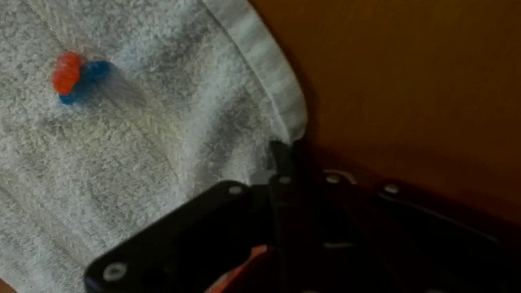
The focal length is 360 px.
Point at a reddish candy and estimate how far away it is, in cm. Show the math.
Position in the image: (65, 77)
Edges: (60, 94), (73, 52)
Apparent span = √((73 − 60)² + (94 − 52)²) = 44 px
Physical span ≈ 2.0 cm
Depth = focal length × physical span / apparent span = 360 × 2.0 / 44 = 16.4 cm
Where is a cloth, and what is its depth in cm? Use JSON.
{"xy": [47, 176], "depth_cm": 19.6}
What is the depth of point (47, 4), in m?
0.161
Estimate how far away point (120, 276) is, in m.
0.083
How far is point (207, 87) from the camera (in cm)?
16.3
